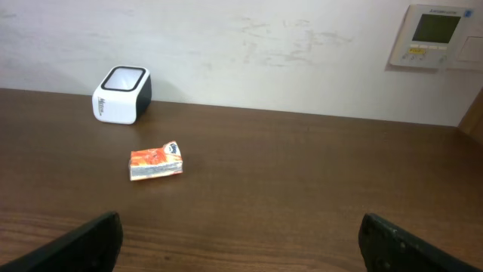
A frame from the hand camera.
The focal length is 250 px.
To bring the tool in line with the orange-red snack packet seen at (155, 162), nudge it left.
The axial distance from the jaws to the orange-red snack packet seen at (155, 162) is 233 mm.
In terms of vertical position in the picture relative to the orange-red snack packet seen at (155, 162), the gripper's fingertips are further down.
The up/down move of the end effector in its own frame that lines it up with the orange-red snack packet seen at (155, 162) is 112 mm down.
